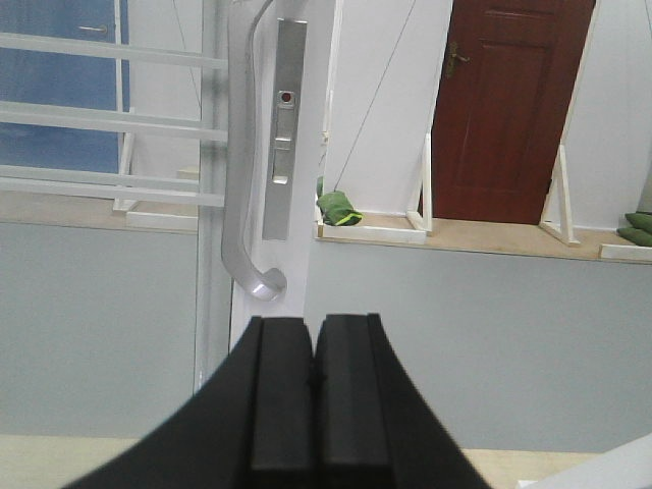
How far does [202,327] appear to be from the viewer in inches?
22.00

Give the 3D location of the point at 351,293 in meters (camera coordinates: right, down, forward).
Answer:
(0.169, 0.311, 2.200)

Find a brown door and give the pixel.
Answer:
(510, 103)

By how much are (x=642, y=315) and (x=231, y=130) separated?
2.427 meters

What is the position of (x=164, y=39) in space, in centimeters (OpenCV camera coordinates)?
(-14.1, -17.4, 48.0)

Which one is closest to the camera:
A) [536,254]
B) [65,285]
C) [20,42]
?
[20,42]

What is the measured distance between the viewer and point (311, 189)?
51.9cm

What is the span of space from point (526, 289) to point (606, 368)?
618 mm

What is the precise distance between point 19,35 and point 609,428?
1.757 meters

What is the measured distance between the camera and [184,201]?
1.688 feet

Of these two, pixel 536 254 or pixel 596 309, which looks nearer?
pixel 596 309

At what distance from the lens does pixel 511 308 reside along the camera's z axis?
2224 millimetres

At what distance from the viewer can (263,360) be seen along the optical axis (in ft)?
0.320

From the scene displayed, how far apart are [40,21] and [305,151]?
0.272 metres

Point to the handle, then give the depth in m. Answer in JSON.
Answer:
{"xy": [238, 183], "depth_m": 0.474}

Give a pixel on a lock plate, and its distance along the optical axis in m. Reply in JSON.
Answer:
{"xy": [283, 132], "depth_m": 0.497}

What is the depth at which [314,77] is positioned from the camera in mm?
477

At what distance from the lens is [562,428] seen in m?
1.503

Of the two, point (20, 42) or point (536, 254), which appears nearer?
point (20, 42)

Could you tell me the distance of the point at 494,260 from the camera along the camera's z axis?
2727 millimetres
